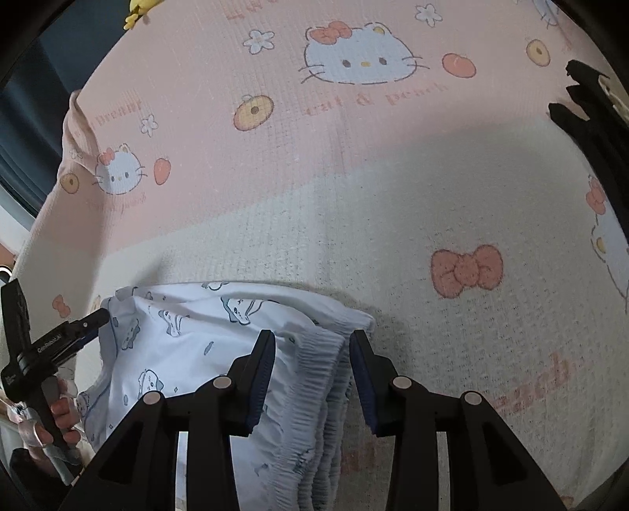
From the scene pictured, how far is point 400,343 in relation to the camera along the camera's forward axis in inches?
6.32

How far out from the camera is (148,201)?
46.0cm

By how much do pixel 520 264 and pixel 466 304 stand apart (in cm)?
6.4

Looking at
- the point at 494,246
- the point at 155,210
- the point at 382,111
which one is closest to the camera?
the point at 494,246

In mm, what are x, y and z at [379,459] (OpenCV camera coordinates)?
(44, 129, 122)

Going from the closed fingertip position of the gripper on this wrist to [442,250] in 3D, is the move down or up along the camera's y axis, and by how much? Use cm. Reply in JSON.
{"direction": "up", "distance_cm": 5.2}

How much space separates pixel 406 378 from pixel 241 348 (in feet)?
0.373

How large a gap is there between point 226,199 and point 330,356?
0.266m

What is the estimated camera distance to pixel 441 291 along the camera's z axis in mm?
165

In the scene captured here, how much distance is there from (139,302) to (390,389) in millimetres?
248

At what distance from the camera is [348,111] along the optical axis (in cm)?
30.5

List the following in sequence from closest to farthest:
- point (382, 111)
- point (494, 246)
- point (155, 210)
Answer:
point (494, 246) < point (382, 111) < point (155, 210)

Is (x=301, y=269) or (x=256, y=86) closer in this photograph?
(x=301, y=269)

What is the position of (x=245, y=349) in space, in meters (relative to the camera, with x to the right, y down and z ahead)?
(-0.047, 0.055, 0.155)

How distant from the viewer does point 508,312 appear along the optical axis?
0.445ft

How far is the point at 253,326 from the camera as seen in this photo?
16.3cm

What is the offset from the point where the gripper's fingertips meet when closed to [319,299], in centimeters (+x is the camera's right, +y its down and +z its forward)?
(0.3, -1.4, 5.1)

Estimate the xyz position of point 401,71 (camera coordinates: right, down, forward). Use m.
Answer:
(0.150, -0.341, 0.291)

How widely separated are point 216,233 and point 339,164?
171 mm

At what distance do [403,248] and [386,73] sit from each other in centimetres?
33.2

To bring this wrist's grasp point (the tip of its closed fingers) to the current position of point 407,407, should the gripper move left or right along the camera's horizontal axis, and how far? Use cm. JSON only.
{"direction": "right", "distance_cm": 3.1}

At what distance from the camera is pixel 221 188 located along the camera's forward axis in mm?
329

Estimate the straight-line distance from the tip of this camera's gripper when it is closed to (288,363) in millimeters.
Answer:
24

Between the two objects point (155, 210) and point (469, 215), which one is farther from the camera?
point (155, 210)

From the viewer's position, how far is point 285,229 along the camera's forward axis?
23.8cm

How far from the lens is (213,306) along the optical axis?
0.610 feet

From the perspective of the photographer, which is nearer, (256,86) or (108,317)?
(108,317)
